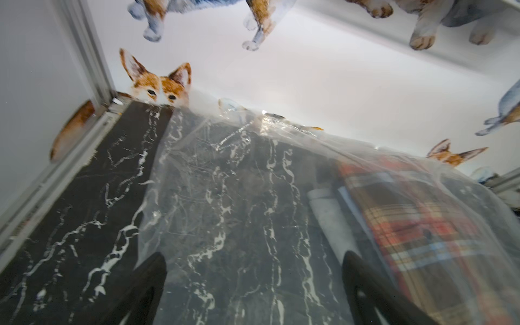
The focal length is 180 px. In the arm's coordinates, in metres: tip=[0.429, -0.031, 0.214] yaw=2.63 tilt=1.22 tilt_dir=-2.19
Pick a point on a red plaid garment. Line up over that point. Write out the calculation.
Red plaid garment: at (436, 225)
Where the gripper would land: (215, 305)
Error right in the image: about 0.322 m
Error up in the image: about 0.091 m
Image right, in the arm's axes = (cos(yaw), sin(yaw)) = (cos(2.63), sin(2.63)) = (-0.872, 0.490)
Image up, in the arm's axes = (-sin(yaw), cos(yaw)) = (-0.490, -0.872)
Move = error right * image right + error up * image up = 0.322 * (-0.872, 0.490) + 0.091 * (-0.490, -0.872) = (-0.325, 0.078) m
Goal = tip + move = (0.429, -0.031) + (-0.325, 0.078) = (0.104, 0.047) m
Distance to move = sqrt((-0.325)^2 + 0.078^2) = 0.334 m
Lined up before moving (within 0.02 m)? 0.334 >= 0.02, so no
